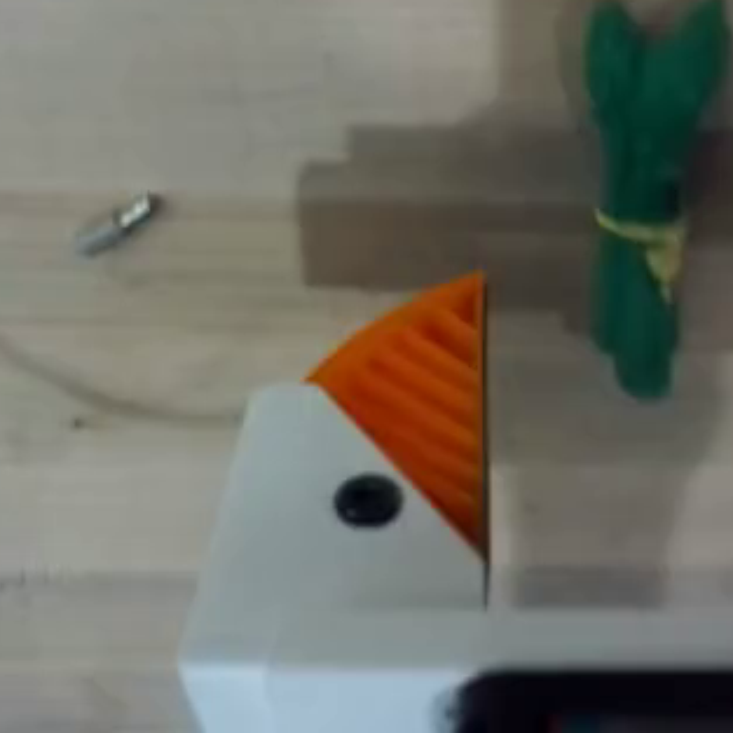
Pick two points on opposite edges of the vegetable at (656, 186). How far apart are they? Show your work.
Physical span ≈ 10.1 cm
Edge pixels: (656, 31), (656, 396)
Apparent span = 396 − 31 = 365 px
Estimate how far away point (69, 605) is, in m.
0.289
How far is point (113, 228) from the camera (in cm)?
22.0
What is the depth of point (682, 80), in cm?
19.7
